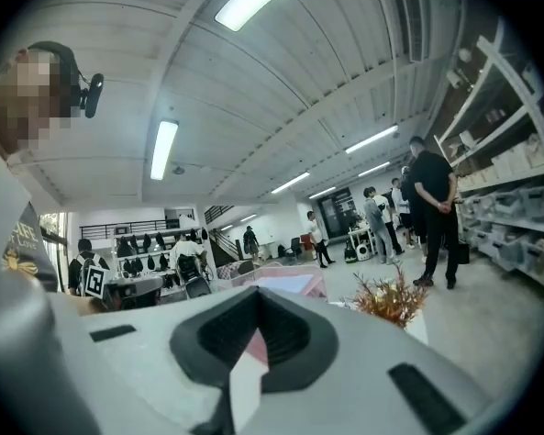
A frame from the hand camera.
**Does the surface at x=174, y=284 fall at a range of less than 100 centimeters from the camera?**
No.

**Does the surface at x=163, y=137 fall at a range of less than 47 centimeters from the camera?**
No.

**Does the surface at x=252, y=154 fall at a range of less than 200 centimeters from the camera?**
No.

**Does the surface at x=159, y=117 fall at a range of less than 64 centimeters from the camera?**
No.

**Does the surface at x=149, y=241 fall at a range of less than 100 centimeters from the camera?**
No.

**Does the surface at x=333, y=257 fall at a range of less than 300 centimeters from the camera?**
No.

